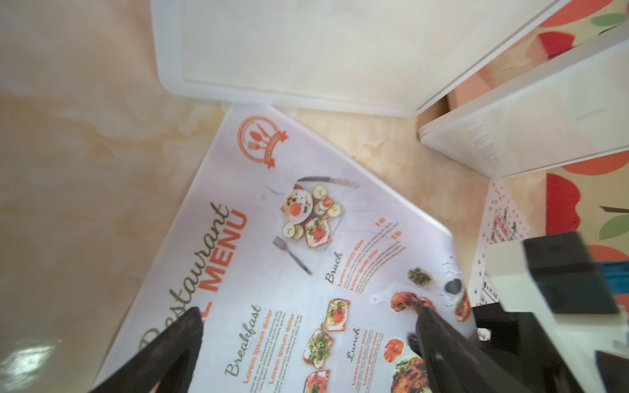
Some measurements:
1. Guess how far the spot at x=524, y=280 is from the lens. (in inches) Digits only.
4.5
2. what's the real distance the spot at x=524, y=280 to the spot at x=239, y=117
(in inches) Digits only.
7.1
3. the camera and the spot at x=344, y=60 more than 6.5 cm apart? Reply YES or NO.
YES
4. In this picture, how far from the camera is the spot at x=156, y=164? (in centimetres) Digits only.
11.4
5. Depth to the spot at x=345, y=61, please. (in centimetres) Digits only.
13.3
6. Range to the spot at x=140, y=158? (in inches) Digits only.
4.3
